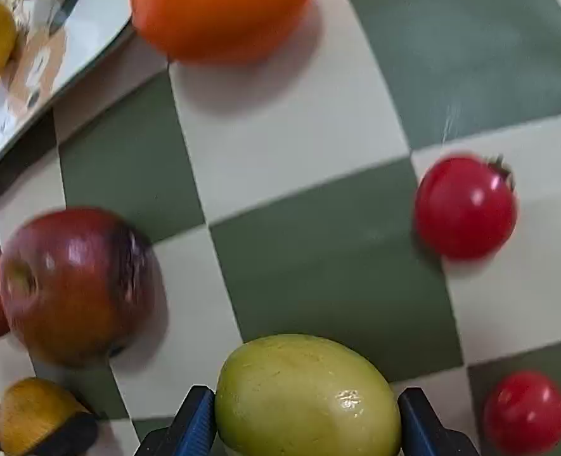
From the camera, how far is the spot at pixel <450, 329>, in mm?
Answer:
119mm, roughly.
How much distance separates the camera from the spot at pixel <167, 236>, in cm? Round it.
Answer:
I'd say 16cm.
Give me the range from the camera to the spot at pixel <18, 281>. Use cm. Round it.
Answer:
Depth: 12cm.
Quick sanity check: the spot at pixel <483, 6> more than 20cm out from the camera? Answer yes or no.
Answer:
No.
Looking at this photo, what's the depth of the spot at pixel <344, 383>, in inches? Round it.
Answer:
Close to 4in.
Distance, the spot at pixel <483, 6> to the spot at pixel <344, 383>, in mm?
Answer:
~137mm
